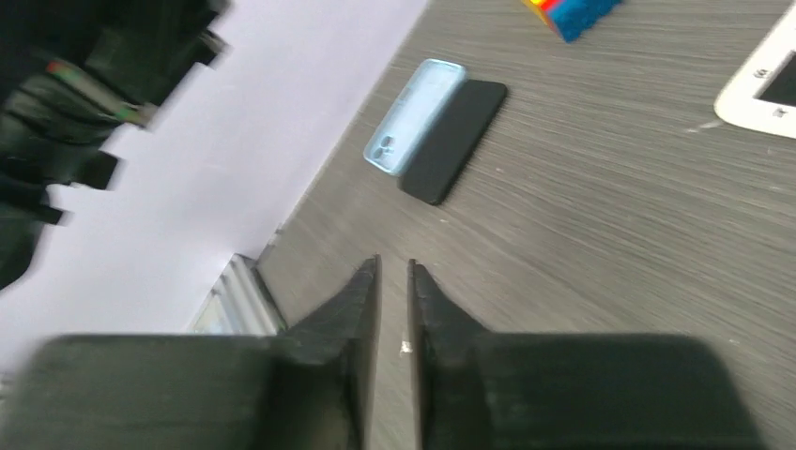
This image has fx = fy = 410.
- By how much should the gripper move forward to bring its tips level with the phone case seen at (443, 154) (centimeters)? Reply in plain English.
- The axial distance from the jaws to the phone case seen at (443, 154) is 25.3 centimeters.
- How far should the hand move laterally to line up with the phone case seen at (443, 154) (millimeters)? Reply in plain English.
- With respect to the gripper tips, the lateral displacement of the phone case seen at (443, 154) is 48 millimeters right.
